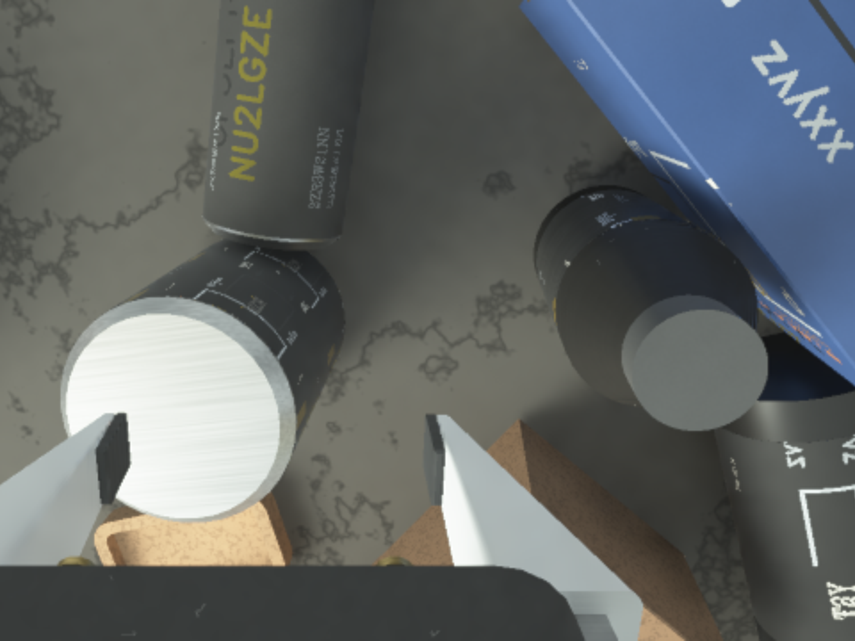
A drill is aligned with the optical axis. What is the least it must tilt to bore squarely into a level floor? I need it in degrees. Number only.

17

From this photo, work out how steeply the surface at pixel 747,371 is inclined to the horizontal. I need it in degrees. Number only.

0

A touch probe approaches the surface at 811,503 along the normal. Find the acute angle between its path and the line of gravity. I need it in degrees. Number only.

23

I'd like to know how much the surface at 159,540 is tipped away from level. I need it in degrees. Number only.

0

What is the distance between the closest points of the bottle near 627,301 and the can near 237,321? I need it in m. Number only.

0.08

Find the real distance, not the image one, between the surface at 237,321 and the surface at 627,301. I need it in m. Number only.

0.11

